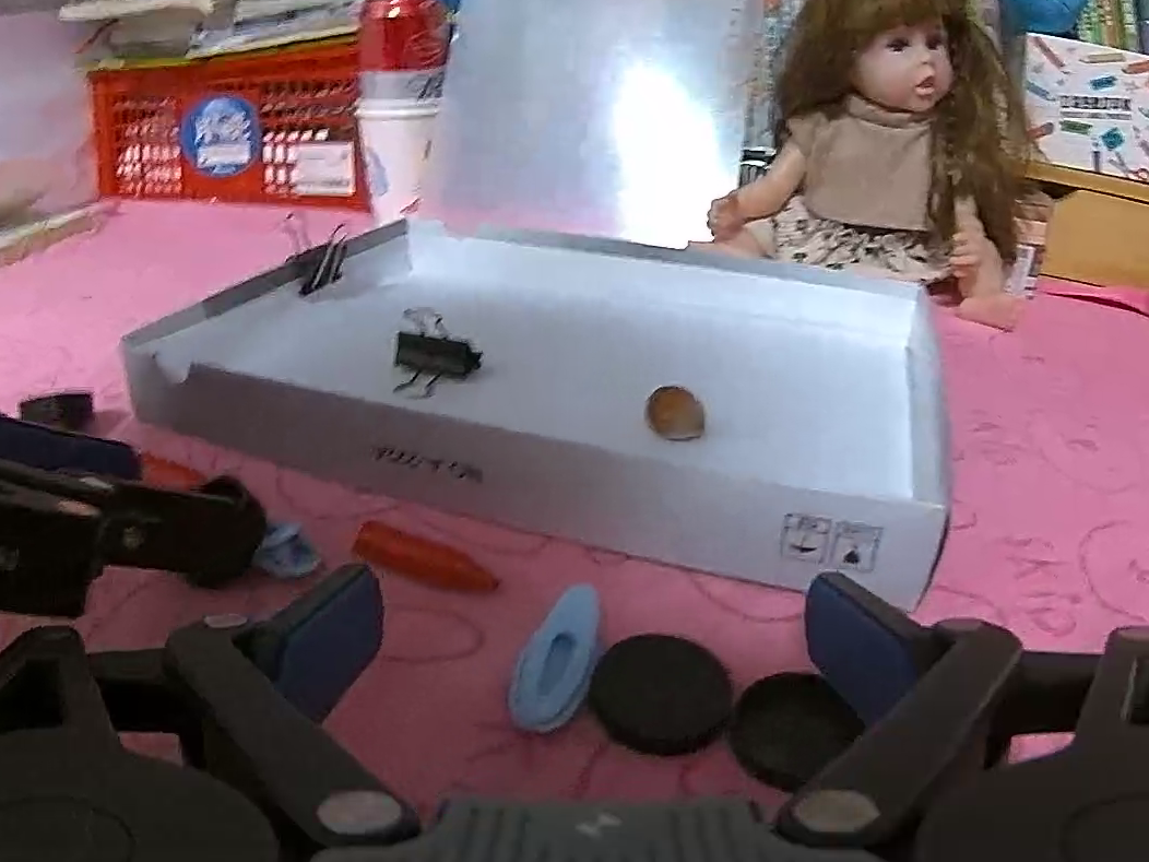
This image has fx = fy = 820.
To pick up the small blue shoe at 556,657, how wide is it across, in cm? The real-world width of the small blue shoe at 556,657 is close to 1.7 centimeters.
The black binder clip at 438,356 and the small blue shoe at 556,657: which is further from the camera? Seen from the camera, of the black binder clip at 438,356 and the small blue shoe at 556,657 the further one is the black binder clip.
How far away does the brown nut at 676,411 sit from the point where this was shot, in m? The depth of the brown nut at 676,411 is 0.299 meters.
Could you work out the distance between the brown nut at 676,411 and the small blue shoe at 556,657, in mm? distance from the brown nut at 676,411 to the small blue shoe at 556,657 is roughly 132 millimeters
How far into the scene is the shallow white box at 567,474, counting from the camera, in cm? The shallow white box at 567,474 sits 23.3 centimeters from the camera.
